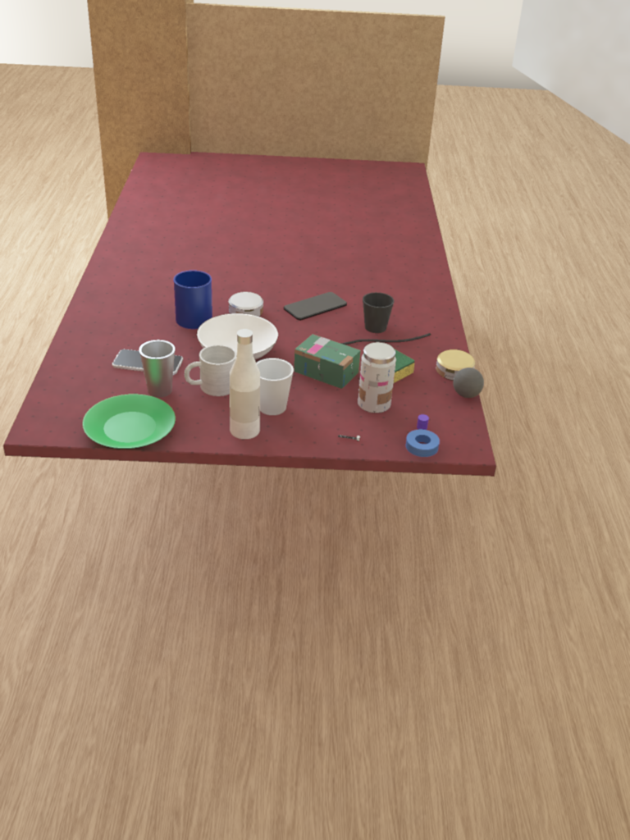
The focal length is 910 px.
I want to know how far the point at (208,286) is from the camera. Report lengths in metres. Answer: About 2.14m
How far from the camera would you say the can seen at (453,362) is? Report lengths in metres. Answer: About 2.05m
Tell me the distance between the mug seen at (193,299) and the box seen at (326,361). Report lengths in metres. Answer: About 0.38m
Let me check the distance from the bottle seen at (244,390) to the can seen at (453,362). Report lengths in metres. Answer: About 0.53m
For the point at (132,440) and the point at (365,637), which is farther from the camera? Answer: The point at (365,637)
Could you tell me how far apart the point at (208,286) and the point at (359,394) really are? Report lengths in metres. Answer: About 0.48m
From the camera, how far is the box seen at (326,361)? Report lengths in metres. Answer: About 1.99m
